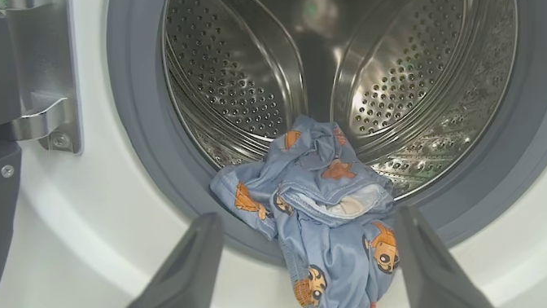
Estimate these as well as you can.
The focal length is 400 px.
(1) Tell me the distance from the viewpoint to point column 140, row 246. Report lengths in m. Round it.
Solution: 0.34
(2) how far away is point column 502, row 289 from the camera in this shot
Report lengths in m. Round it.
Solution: 0.35
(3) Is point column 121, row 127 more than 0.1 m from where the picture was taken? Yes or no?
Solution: Yes
